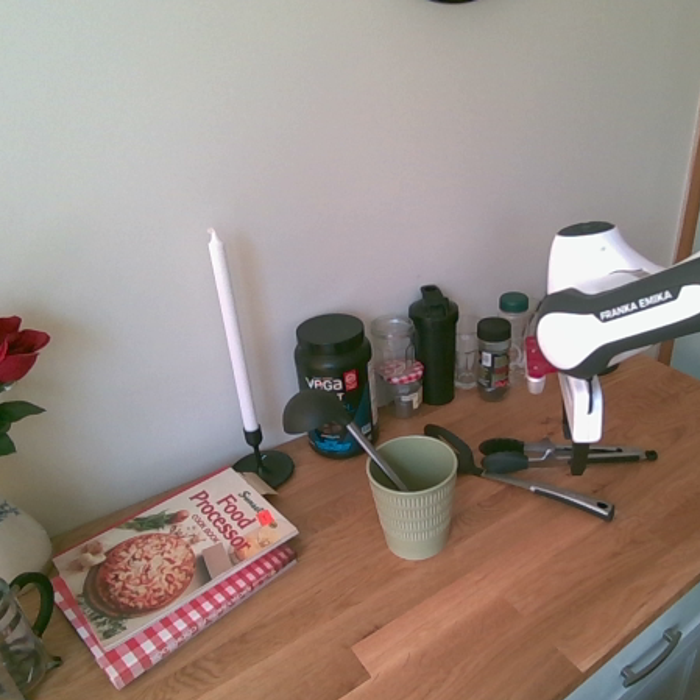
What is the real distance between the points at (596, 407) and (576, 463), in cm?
13.3
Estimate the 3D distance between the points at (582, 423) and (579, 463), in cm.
11.5
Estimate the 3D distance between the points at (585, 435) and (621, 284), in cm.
20.6
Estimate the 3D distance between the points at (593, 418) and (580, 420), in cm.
1.5
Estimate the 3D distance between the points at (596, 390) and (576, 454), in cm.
12.9
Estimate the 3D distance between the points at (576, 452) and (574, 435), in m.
0.078
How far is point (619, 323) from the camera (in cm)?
59.1
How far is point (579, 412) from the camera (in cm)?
76.3
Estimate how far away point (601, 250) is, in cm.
70.8
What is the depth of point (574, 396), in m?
0.760
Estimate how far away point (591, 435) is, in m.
0.775
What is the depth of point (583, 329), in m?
0.624
